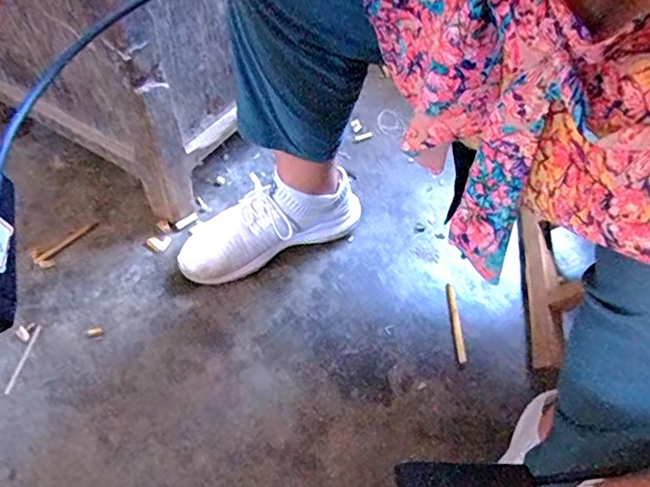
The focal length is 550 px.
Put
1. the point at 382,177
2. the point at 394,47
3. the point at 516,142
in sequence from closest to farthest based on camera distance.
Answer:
the point at 516,142 → the point at 394,47 → the point at 382,177

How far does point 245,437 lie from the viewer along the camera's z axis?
62.1 centimetres

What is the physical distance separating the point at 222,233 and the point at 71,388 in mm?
262

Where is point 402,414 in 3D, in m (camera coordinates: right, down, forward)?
(0.090, 0.200, 0.636)

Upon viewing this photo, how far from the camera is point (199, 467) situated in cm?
60.0

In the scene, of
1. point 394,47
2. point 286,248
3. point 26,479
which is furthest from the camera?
point 286,248

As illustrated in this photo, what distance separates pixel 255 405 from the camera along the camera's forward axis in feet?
2.108

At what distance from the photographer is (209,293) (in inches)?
28.74

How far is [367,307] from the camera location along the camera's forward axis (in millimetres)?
728

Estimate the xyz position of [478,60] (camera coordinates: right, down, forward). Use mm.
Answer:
(67, -79, 236)

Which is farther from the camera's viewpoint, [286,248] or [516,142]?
[286,248]

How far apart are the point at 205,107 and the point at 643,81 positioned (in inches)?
25.01

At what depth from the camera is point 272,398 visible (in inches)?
25.49

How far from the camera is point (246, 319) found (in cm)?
70.7

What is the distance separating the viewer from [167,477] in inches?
23.33

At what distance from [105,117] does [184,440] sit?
41.4 cm

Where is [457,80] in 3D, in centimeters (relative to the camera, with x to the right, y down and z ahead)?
(6.0, -7.4, 24.6)

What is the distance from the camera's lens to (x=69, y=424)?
626 mm

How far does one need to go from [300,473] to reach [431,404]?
17.0 centimetres

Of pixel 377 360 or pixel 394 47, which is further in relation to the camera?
pixel 377 360

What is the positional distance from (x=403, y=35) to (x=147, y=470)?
0.526 metres

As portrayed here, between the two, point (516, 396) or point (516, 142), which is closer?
point (516, 142)

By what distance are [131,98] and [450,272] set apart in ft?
1.544
